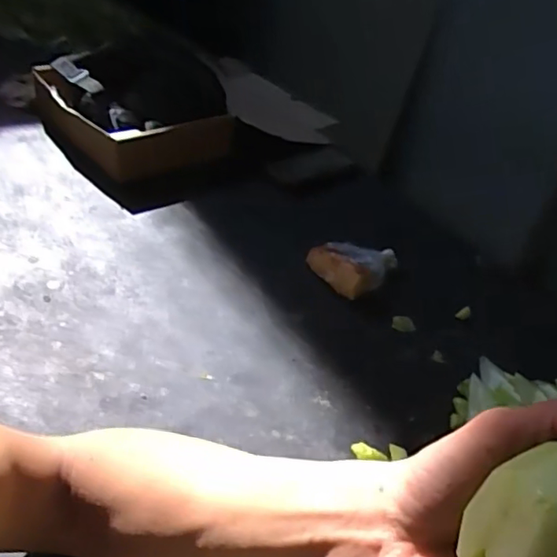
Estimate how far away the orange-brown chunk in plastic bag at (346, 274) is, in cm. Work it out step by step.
Opposite edges: (307, 254), (396, 267)
Real size ≈ 11.4 cm
Size in the image = √((396 − 307)² + (267 − 254)²) = 90 px
Focal length ≈ 570 px
Depth = focal length × real size ÷ size in the image = 570 × 11.4 ÷ 90 = 72.2 cm
